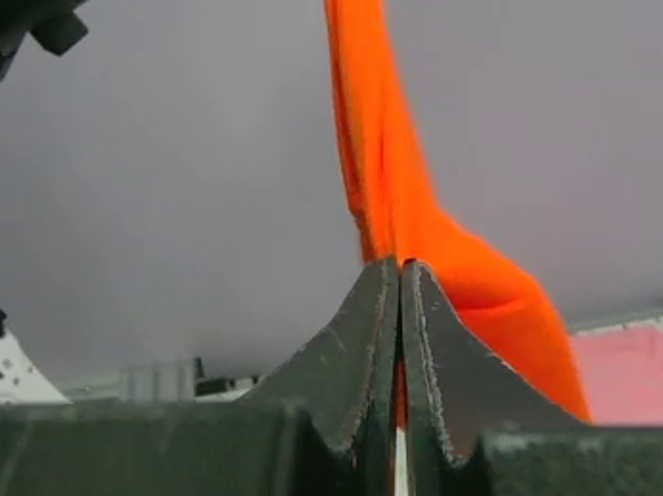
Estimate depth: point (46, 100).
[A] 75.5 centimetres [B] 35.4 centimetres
A
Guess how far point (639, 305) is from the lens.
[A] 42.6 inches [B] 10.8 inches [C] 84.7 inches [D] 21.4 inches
A
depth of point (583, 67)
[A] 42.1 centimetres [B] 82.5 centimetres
B
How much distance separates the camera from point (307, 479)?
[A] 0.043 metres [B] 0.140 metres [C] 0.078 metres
A
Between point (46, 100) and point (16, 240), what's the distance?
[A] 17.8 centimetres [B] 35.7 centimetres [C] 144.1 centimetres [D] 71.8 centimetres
A
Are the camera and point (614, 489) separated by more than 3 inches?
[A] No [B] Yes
A
